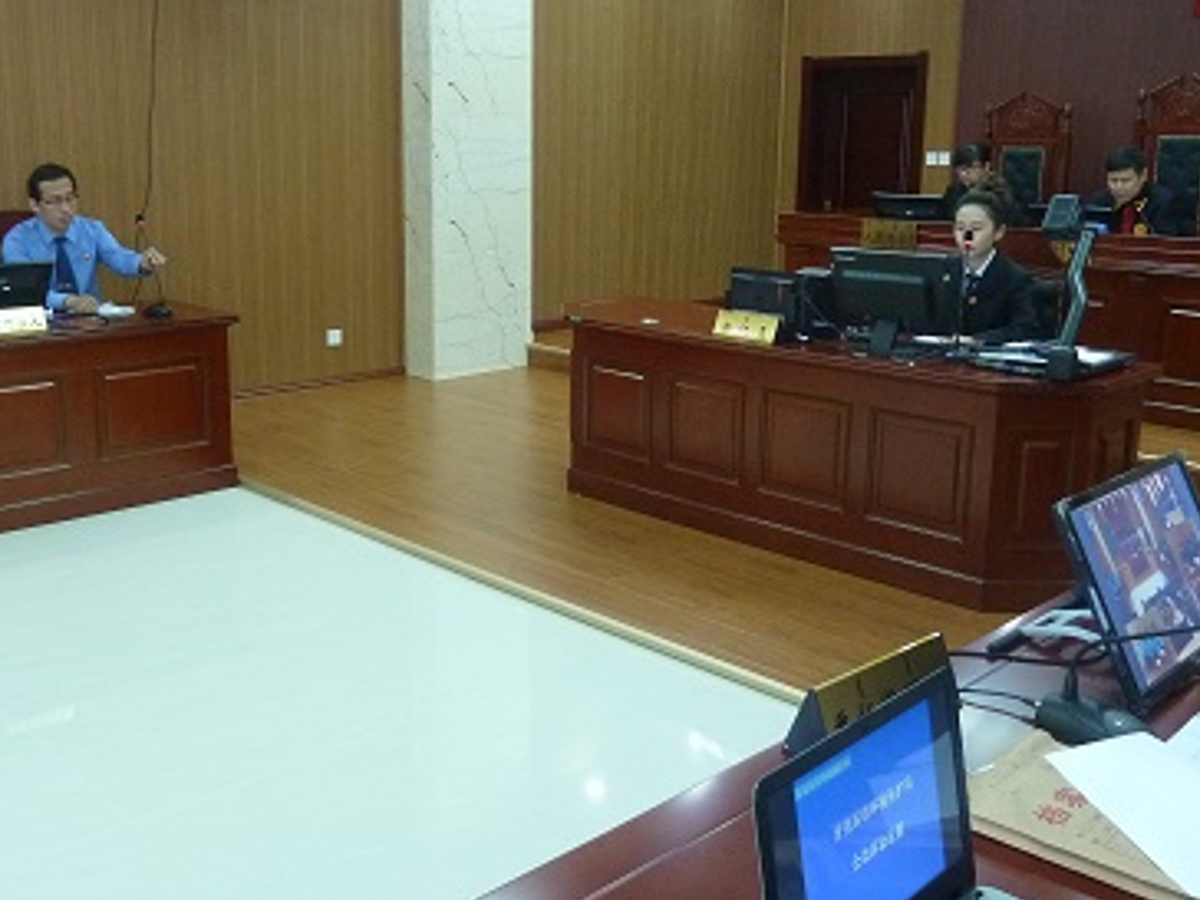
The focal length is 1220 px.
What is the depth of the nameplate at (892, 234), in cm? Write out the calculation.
Opposite edges: (860, 232), (917, 233)
Actual size ≈ 32.9 cm
Size in pixels = √((917 - 860)² + (233 - 232)²) = 57 px
Depth = focal length · actual size / size in pixels = 1220 · 32.9 / 57 = 704.2 cm
